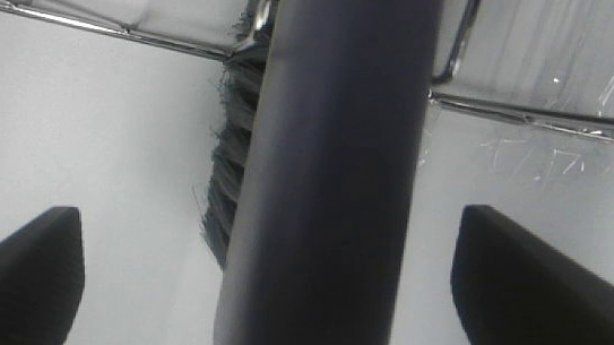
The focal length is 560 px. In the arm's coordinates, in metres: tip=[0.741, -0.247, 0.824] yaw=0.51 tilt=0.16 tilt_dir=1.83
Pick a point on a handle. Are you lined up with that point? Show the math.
Handle: at (348, 132)
Where the gripper would land: (270, 247)
Offset right in the picture ≈ 0.011 m
Offset up in the picture ≈ 0.032 m
Picture right, in the arm's axes = (cos(yaw), sin(yaw)) = (cos(0.51), sin(0.51)) = (0.873, 0.488)
Picture up, in the arm's axes = (-sin(yaw), cos(yaw)) = (-0.488, 0.873)
Move = offset right × picture right + offset up × picture up = 0.011 × (0.873, 0.488) + 0.032 × (-0.488, 0.873) = (-0.006, 0.033) m
New position = tip + move = (0.741, -0.247) + (-0.006, 0.033) = (0.735, -0.214) m
Length of the move = √((-0.006)² + 0.033²) = 0.034 m
Lined up (within 0.02 m)? 0.034 ≥ 0.02, so no
